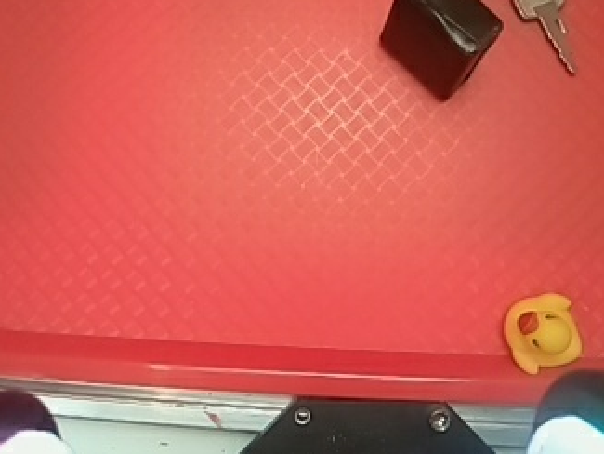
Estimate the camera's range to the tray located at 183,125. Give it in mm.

around 308 mm

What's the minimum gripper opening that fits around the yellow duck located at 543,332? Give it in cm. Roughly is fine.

around 3 cm

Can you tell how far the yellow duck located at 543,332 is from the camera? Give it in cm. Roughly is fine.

around 29 cm

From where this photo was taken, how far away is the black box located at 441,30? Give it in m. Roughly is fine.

around 0.26 m

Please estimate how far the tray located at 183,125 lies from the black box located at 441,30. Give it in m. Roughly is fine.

around 0.13 m

